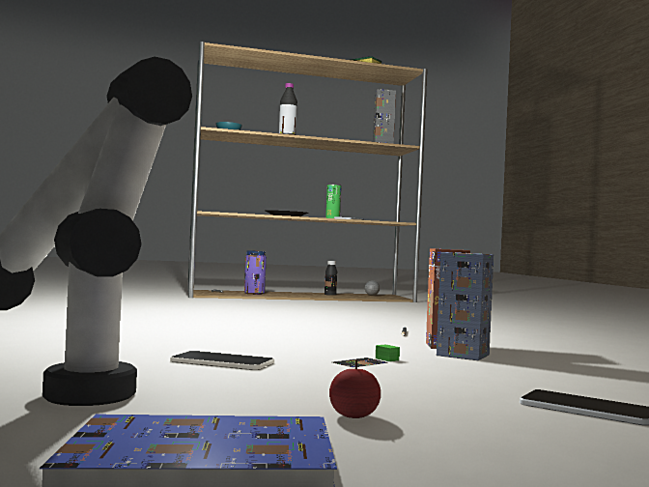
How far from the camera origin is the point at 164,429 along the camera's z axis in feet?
2.04

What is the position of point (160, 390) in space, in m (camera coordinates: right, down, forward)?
(-0.211, 0.190, 0.857)

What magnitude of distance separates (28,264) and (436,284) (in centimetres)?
73.0

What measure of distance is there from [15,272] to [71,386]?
0.676 ft

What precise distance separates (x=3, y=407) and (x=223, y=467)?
1.192 feet

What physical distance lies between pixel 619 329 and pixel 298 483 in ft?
4.76

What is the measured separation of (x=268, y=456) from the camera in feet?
1.81

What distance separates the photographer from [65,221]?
2.697 feet

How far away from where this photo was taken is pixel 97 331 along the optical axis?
2.596 feet

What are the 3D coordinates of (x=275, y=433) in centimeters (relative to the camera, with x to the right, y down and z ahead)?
(-4.5, 17.8, 61.8)

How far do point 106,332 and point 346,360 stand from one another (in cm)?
44.4

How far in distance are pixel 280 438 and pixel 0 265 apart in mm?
488

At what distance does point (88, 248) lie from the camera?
0.77 m

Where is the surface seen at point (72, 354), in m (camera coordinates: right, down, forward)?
(-0.297, 0.131, 0.791)

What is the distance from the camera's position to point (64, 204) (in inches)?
33.62

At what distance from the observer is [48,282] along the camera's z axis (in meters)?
2.57

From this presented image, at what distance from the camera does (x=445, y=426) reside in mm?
729

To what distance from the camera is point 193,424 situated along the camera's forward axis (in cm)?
63.9
